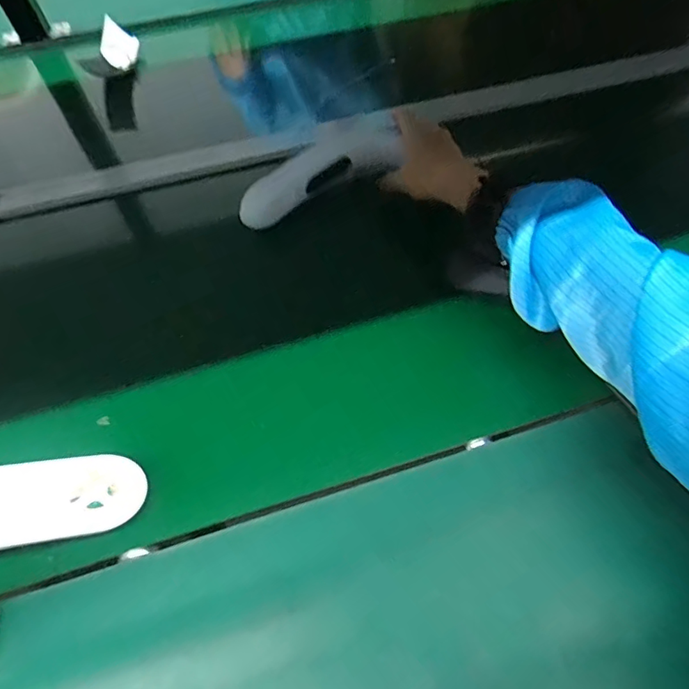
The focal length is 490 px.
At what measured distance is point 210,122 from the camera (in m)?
1.34

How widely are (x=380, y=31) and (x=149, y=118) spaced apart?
2.063 feet

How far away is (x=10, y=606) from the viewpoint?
0.31 metres

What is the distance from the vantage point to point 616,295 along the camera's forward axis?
0.918 feet

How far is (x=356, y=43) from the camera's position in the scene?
1180mm

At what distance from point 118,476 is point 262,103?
115.9 cm

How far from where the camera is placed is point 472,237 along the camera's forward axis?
411mm

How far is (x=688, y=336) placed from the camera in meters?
0.24

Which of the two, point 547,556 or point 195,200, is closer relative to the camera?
point 547,556

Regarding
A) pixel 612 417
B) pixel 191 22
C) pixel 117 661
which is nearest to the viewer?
pixel 117 661

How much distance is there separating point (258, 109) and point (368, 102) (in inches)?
11.15

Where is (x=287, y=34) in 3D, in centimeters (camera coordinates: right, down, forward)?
(-12.5, -70.0, 111.8)

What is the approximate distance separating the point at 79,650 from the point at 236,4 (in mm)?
1247

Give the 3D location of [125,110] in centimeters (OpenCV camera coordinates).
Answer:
(-30.4, -32.8, 70.8)

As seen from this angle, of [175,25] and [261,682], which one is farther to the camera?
[175,25]

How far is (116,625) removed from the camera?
0.973 ft

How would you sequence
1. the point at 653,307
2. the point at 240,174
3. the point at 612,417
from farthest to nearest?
the point at 240,174
the point at 612,417
the point at 653,307

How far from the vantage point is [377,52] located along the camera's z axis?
4.057 feet

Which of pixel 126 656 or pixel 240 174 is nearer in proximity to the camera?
pixel 126 656

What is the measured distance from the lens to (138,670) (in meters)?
0.28

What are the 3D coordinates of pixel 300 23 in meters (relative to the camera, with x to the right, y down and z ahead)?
(-0.095, -0.721, 1.113)

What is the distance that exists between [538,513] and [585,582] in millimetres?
46

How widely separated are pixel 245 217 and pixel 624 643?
0.44 m
